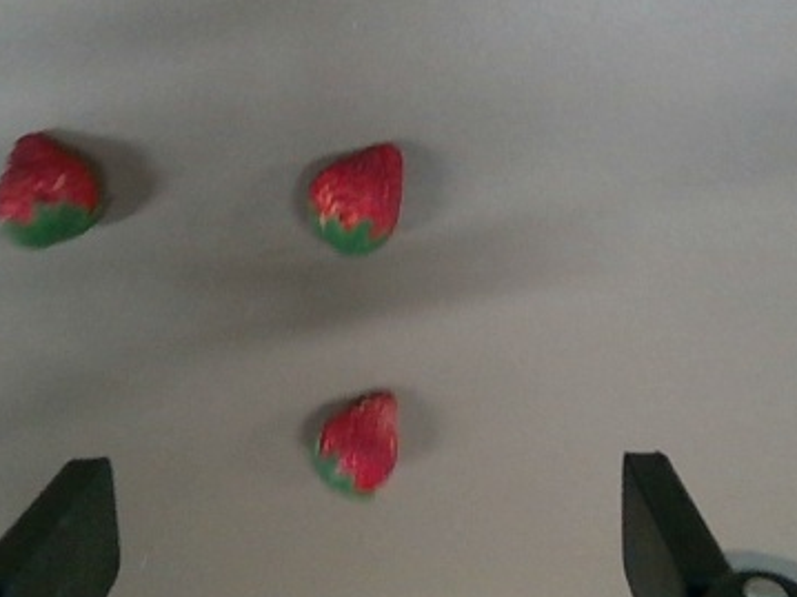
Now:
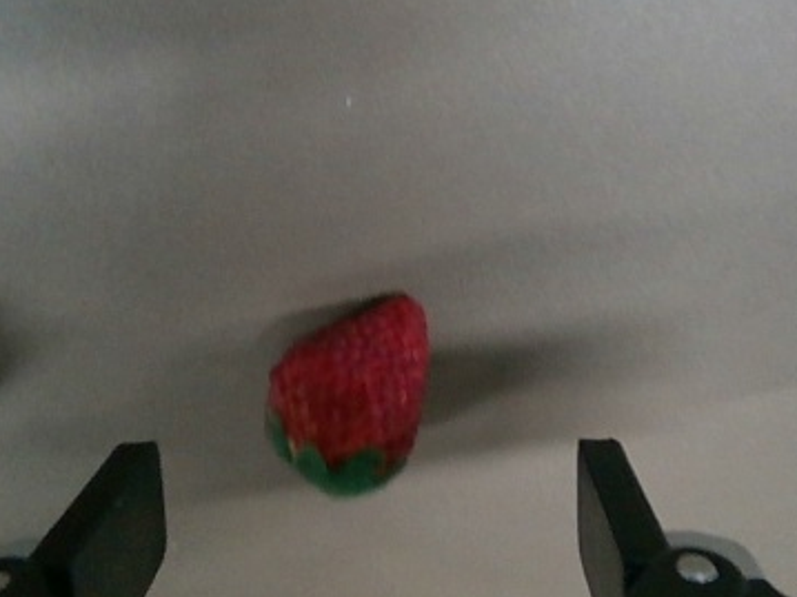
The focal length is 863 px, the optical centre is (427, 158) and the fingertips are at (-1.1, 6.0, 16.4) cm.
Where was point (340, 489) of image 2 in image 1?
[349, 251]
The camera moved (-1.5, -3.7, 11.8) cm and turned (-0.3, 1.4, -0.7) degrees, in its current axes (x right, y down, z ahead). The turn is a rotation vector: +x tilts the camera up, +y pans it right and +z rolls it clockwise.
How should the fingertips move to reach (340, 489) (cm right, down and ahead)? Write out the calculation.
In image 1: (349, 251)
Lens distortion: small
With the camera's turn undone = (349, 251) rotated by (0.3, -1.4, 0.7) degrees = (327, 246)
Parallax in y = 246 - 489 = -243 px
Pixels from centre = 246 - 158 = 88 px
Depth = (focal length * move down - pixels from centre * move ahead) / parallax = (863 * (-3.7) - 88 * 11.8) / (-243) = (-3193.1 - 1038.4) / (-243) = -4231.5 / (-243) = 17.4 cm
Right of the camera = (x - centre x) * depth / focal length = (340 - 427) * 17.4 / 863 = -1.8 cm
Down from the camera = (y - centre y) * depth / focal length = (489 - 158) * 17.4 / 863 = 6.7 cm
From the fingertips = (right, down, depth) - fingertips = (-1.8, 6.7, 17.4) - (-1.1, 6.0, 16.4) = (-0.7, 0.7, 1.0) cm
Would the fingertips close on that exact spot? maybe
